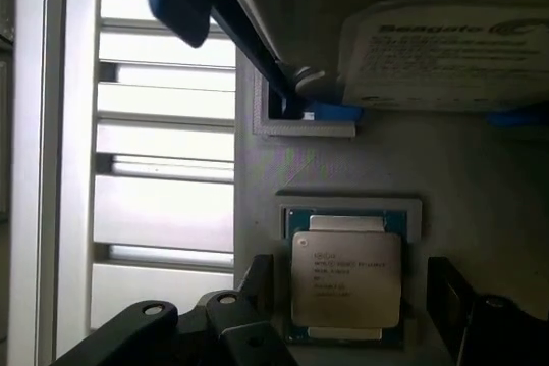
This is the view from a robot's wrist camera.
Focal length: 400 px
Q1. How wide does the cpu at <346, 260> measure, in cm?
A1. 5.5cm

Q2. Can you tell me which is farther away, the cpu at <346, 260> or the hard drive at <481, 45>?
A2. The cpu

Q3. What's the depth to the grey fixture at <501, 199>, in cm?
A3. 16.3cm

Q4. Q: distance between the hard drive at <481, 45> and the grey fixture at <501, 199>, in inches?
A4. 4.8in

